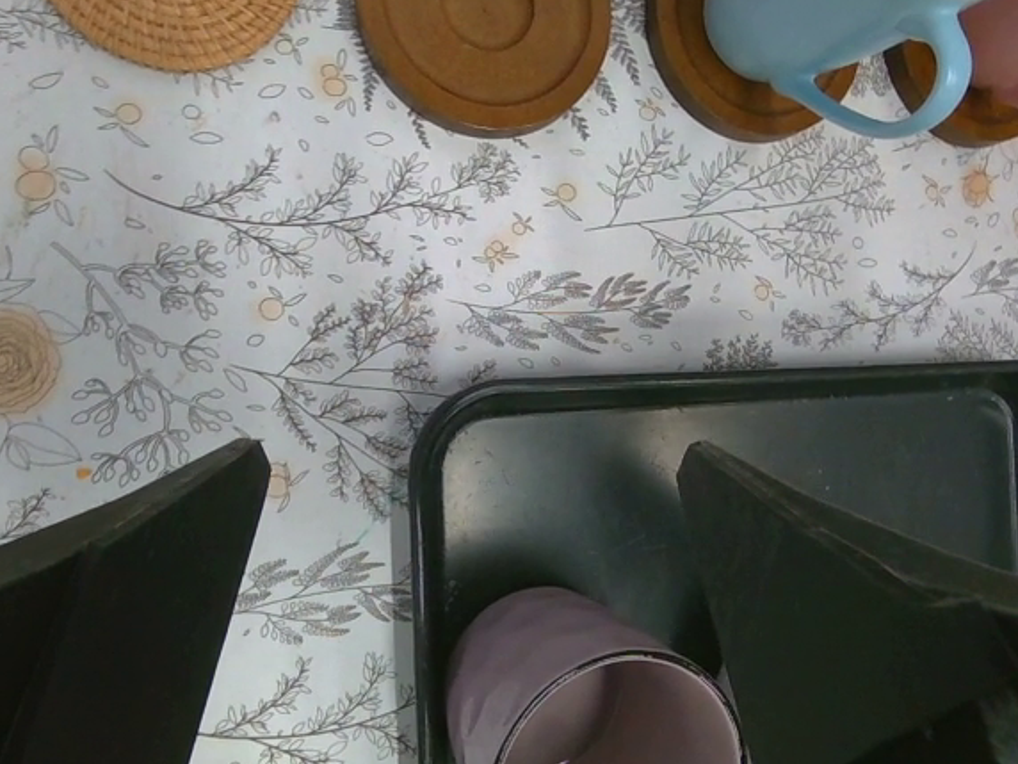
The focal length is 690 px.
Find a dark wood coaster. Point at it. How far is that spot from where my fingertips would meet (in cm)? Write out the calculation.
Where the fingertips would meet: at (470, 454), depth ≈ 14.9 cm
Dark wood coaster: at (486, 24), depth ≈ 28.9 cm
Ahead = object depth - fingertip depth = 28.9 - 14.9 = 14.0 cm
Right of the fingertips ≈ 0.3 cm
Down from the fingertips ≈ -16.3 cm
Total distance = sqrt(ahead^2 + right^2 + down^2) = sqrt(14.0^2 + 0.3^2 + (-16.3)^2) = 21.5 cm
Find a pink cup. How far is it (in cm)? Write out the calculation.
Pixel: (557, 647)
Opposite edges: (449, 686), (716, 686)
Size in the image = 716 - 449 = 267 px
Physical size ≈ 9.5 cm
Depth = focal length * physical size / size in the image = 690 * 9.5 / 267 = 24.6 cm
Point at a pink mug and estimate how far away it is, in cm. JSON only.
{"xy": [1008, 27], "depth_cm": 31.0}
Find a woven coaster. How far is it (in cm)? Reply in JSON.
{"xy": [173, 0], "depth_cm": 25.7}
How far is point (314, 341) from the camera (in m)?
0.275
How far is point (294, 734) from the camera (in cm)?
27.1
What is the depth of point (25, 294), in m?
0.248
